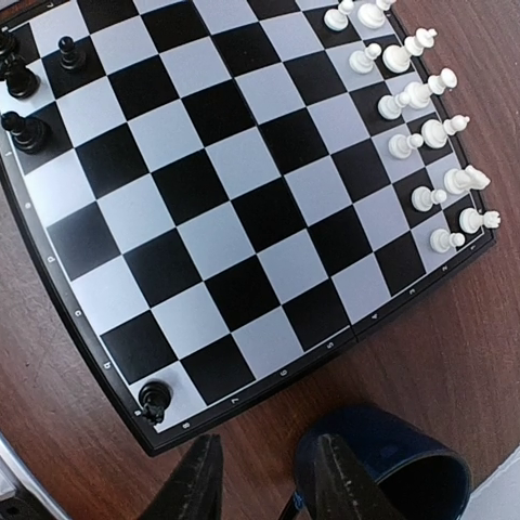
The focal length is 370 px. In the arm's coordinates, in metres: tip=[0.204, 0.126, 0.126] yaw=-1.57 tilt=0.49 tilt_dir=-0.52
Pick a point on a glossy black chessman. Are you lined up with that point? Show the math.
Glossy black chessman: at (155, 394)
Spot straight below the gripper: (219, 360)
Offset right in the picture ≈ -0.036 m
Offset up in the picture ≈ -0.016 m
Picture right, in the arm's axes = (cos(yaw), sin(yaw)) = (cos(-1.57), sin(-1.57)) = (0.001, -1.000)
Picture up, in the arm's axes = (-sin(yaw), cos(yaw)) = (1.000, 0.001)
Move = offset right × picture right + offset up × picture up = -0.036 × (0.001, -1.000) + (-0.016) × (1.000, 0.001) = (-0.016, 0.036) m
Goal = tip + move = (0.204, 0.126) + (-0.016, 0.036) = (0.188, 0.162) m
Distance to move = √((-0.016)² + 0.036²) = 0.039 m
Lined up (within 0.02 m)? 0.039 ≥ 0.02, so no
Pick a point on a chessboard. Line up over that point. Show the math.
Chessboard: at (222, 228)
Spot straight below the gripper: (219, 360)
Offset right in the picture ≈ 0.003 m
Offset up in the picture ≈ 0.071 m
Picture right, in the arm's axes = (cos(yaw), sin(yaw)) = (cos(-1.57), sin(-1.57)) = (0.001, -1.000)
Picture up, in the arm's axes = (-sin(yaw), cos(yaw)) = (1.000, 0.001)
Move = offset right × picture right + offset up × picture up = 0.003 × (0.001, -1.000) + 0.071 × (1.000, 0.001) = (0.071, -0.003) m
Goal = tip + move = (0.204, 0.126) + (0.071, -0.003) = (0.275, 0.123) m
Distance to move = √(0.071² + (-0.003)²) = 0.071 m
Lined up already (within 0.02 m)? 0.071 ≥ 0.02, so no
